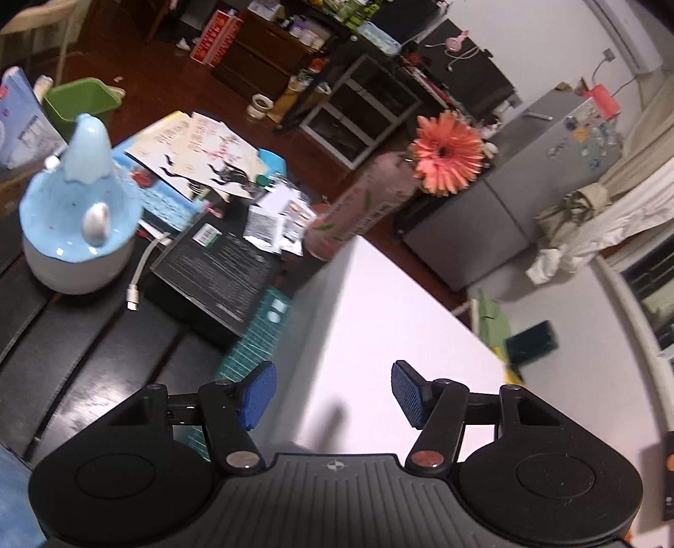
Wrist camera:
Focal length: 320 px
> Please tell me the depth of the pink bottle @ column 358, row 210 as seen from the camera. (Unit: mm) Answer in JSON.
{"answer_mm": 380}
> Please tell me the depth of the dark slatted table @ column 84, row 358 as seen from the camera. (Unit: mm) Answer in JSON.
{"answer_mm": 191}
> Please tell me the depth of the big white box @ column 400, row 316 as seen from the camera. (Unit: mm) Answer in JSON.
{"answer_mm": 290}
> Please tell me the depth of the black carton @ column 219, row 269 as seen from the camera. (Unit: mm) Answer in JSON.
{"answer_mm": 273}
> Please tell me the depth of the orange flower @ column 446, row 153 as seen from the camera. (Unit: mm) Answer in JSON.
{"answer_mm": 311}
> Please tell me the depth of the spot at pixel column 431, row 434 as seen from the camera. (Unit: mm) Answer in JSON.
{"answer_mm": 70}
